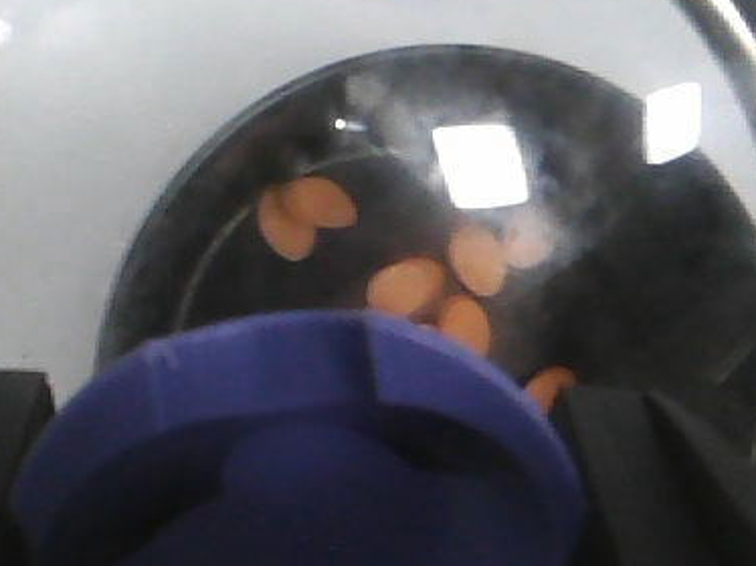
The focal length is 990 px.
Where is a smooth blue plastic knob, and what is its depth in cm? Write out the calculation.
Position in the image: (300, 522)
Edges: (23, 528), (579, 528)
Apparent size = 579 − 23 = 556 px
Physical size ≈ 5.1 cm
Distance from the camera = focal length × physical size / apparent size = 990 × 5.1 / 556 = 9.1 cm
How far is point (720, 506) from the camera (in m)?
0.085
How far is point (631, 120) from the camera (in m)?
0.257
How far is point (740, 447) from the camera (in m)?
0.233
